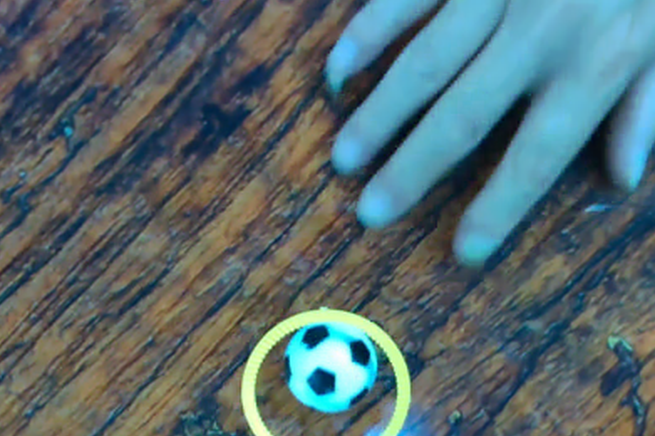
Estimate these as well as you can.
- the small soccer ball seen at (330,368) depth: 27 centimeters
